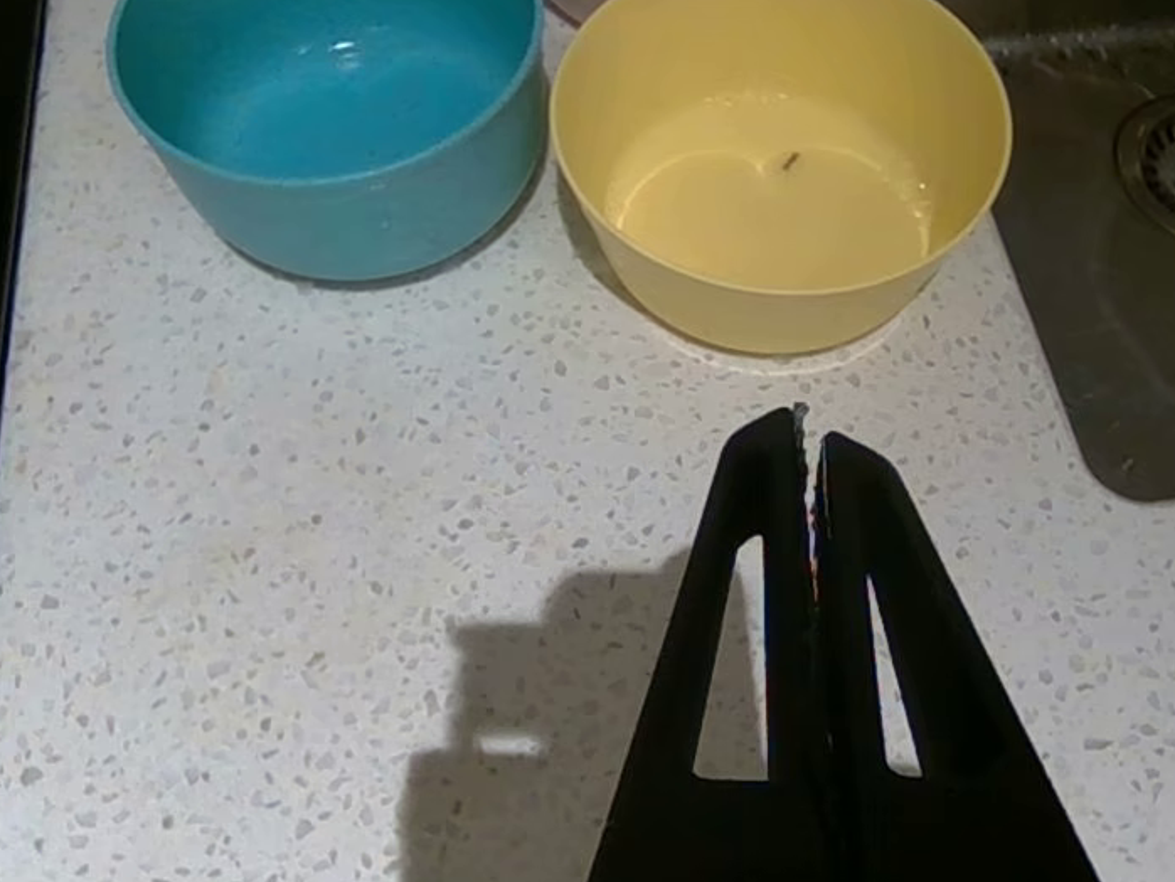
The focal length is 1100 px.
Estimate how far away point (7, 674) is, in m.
0.269
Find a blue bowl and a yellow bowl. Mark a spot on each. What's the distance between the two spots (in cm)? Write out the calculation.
Blue bowl: at (325, 21), depth ≈ 33.7 cm
Yellow bowl: at (781, 105), depth ≈ 34.4 cm
Offset across the image ≈ 14.4 cm
Depth offset = 34.4 - 33.7 = 0.7 cm
Distance = sqrt(offset across the image^2 + depth offset^2) = sqrt(14.4^2 + 0.7^2) = 14.4 cm
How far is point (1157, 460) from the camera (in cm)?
30.2
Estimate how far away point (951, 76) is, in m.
0.305
